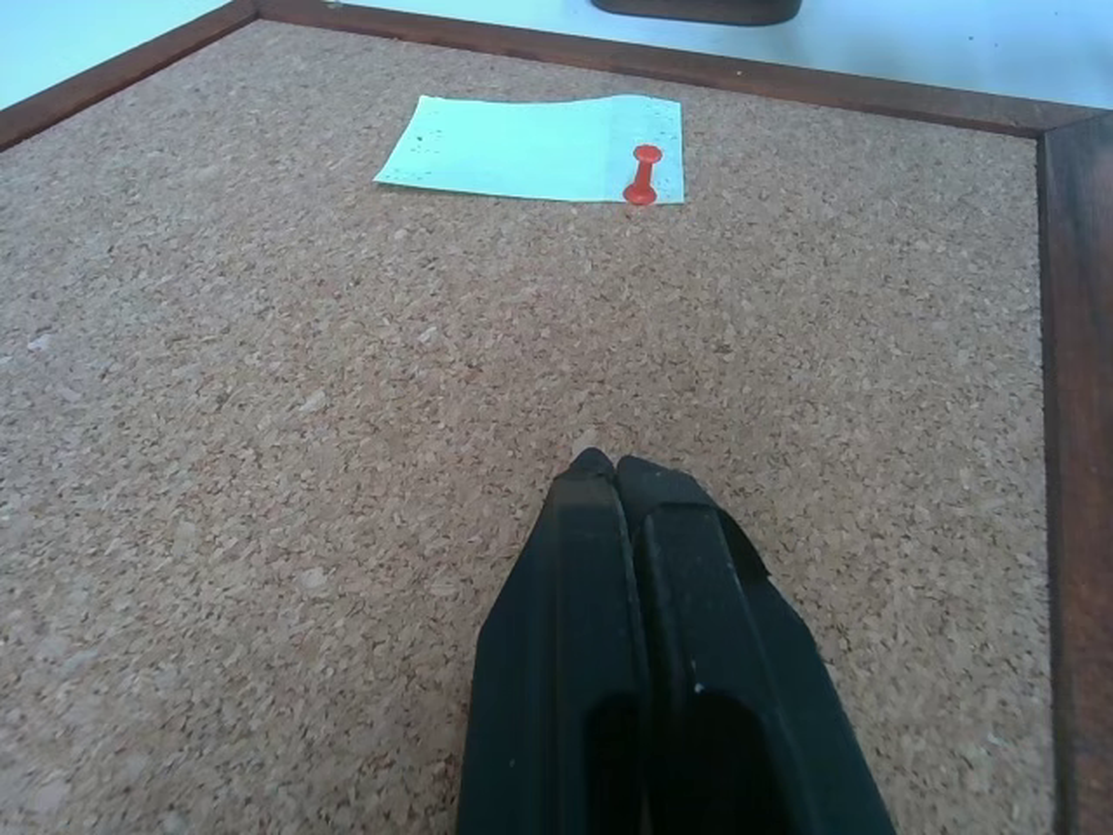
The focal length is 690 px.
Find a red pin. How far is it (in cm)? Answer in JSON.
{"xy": [642, 176], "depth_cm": 17.0}
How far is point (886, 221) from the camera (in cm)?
15.7
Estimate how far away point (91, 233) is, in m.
0.159
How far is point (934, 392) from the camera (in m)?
0.122
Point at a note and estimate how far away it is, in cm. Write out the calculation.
Pixel: (531, 148)
Opposite edges: (393, 149), (682, 149)
Size in the image = 682 − 393 = 289 px
Actual size ≈ 7.6 cm
Distance = focal length × actual size / size in the image = 690 × 7.6 / 289 = 18.1 cm
